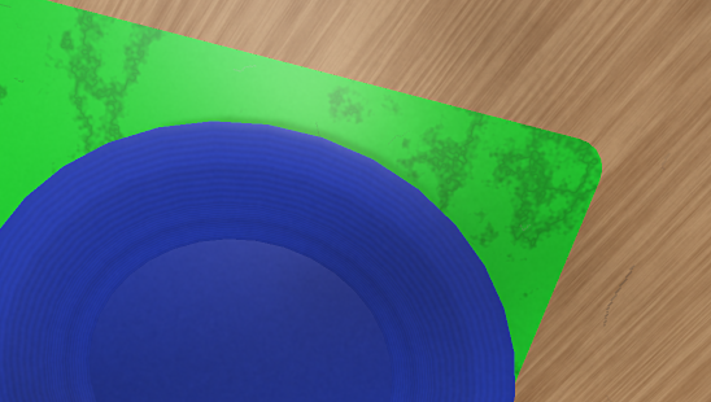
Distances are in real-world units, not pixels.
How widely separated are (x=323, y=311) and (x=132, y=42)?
0.390 feet

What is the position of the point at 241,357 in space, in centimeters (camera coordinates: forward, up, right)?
(26.1, -6.2, -4.5)

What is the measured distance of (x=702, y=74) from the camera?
0.237 meters

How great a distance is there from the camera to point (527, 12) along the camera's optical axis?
230 millimetres

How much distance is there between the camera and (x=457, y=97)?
238 millimetres

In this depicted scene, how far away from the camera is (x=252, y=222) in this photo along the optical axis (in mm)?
242

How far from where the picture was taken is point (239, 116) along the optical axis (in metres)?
0.238

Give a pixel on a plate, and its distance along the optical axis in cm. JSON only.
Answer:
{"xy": [241, 345], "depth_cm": 26.0}

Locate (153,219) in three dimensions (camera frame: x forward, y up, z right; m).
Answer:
(0.238, -0.007, -0.073)

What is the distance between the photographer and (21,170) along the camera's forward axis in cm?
24.2

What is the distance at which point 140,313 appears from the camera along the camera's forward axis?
0.255 meters

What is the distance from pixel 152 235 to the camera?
0.794ft
